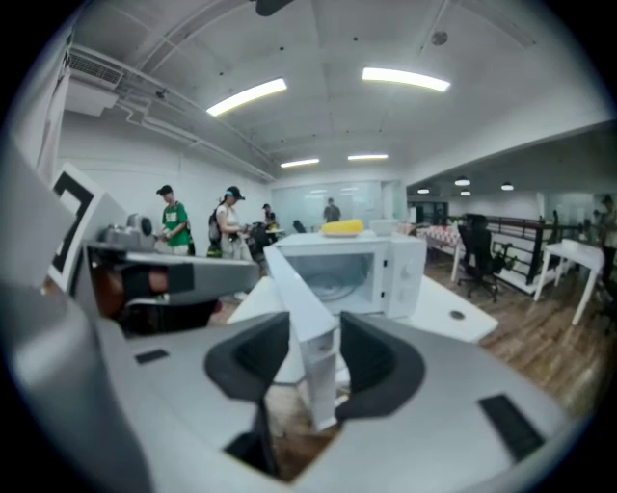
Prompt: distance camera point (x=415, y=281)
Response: Roughly 0.357 m.

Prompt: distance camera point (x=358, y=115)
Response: Roughly 2.953 m.

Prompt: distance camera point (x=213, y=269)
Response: Roughly 0.092 m.

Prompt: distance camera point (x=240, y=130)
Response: Roughly 3.261 m.

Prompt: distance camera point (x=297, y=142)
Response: Roughly 4.305 m.

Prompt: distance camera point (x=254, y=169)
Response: Roughly 4.070 m.

